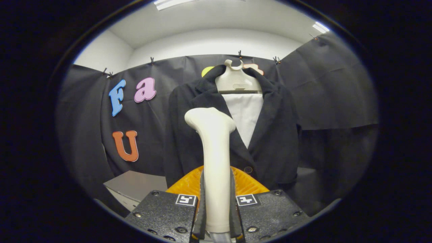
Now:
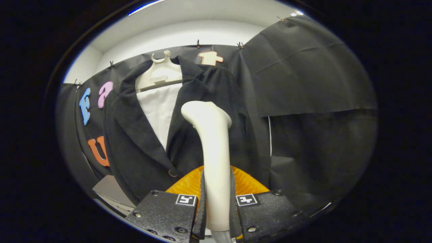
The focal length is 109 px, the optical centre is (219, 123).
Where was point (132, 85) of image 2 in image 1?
[215, 86]
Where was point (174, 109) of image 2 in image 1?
[260, 115]
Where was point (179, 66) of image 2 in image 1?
[251, 77]
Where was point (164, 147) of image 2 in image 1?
[247, 146]
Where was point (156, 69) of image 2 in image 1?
[232, 76]
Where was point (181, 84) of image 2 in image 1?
[260, 94]
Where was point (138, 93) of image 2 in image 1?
[221, 94]
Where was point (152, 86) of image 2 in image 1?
[231, 90]
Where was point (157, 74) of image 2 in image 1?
[235, 81]
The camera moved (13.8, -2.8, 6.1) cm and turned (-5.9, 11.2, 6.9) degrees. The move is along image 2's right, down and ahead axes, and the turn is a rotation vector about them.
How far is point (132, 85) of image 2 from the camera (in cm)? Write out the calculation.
Same point in image 1: (215, 86)
Lens distortion: too large to triangulate
Depth by eye ≈ 19.4 cm
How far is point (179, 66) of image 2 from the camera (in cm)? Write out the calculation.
Same point in image 1: (251, 77)
Lens distortion: too large to triangulate
Depth by eye ≈ 25.2 cm
